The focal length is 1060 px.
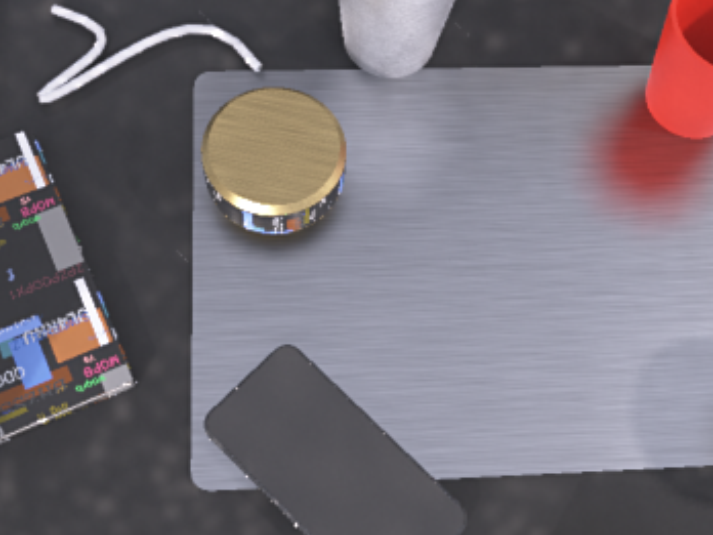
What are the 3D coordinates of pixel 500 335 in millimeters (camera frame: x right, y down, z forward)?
(85, 40, 617)

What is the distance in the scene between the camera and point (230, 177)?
0.61 meters

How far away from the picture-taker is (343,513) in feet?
1.86

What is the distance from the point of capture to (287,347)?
0.60 m

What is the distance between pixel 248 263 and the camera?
62.6 cm

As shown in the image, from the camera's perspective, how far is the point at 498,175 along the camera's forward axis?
0.66m

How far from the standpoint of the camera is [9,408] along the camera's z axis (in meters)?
0.58

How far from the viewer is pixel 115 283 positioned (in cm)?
62.0

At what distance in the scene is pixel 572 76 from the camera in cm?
68.6

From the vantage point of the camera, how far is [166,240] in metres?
0.63
